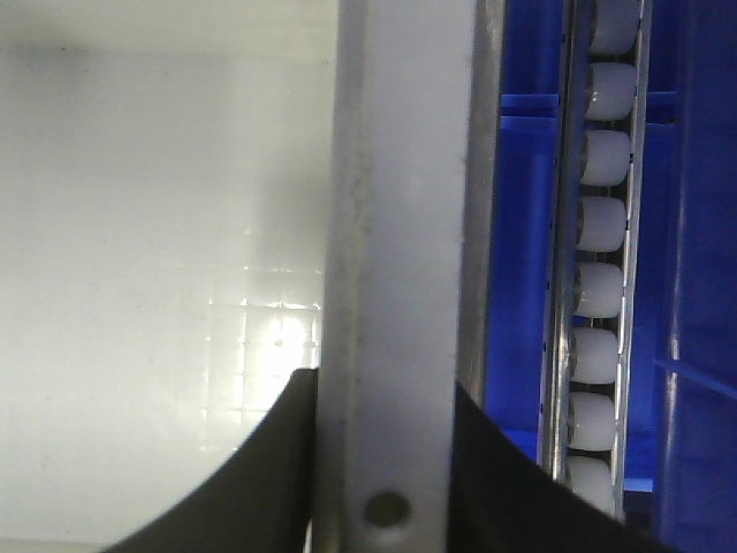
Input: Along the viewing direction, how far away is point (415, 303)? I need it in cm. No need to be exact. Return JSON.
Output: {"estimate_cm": 8}
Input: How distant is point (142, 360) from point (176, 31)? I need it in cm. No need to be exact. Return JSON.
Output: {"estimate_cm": 16}
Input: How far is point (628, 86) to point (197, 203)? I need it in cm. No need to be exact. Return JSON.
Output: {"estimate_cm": 24}
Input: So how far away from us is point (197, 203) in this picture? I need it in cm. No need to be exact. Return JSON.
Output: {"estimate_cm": 30}
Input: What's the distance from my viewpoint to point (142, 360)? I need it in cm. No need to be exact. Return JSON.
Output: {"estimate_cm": 30}
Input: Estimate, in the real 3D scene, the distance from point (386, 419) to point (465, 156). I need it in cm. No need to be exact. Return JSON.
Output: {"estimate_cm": 4}
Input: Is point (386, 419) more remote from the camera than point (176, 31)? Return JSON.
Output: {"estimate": false}
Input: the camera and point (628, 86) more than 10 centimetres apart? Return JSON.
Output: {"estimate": true}
